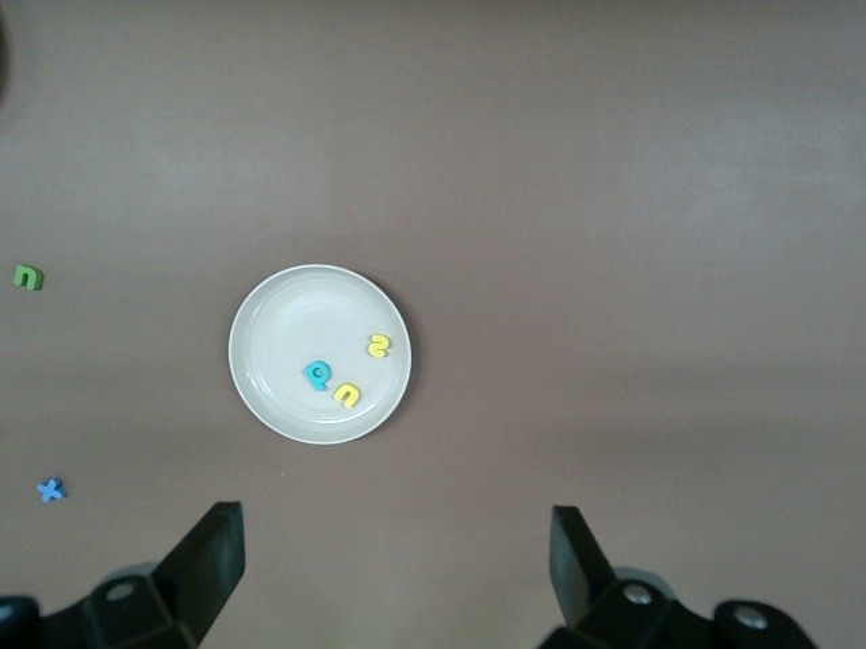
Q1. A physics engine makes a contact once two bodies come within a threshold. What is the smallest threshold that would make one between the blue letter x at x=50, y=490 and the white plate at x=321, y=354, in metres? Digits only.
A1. 0.257

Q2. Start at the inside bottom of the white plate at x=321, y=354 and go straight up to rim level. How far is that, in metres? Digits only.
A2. 0.016

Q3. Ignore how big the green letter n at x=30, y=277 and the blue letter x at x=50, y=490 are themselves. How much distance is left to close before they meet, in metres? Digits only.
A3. 0.225

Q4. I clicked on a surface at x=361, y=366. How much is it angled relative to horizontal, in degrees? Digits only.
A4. 2

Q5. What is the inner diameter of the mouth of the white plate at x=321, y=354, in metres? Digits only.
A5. 0.186

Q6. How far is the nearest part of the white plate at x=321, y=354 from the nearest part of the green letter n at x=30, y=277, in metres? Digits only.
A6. 0.226

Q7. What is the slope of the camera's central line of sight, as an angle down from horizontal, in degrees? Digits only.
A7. 81

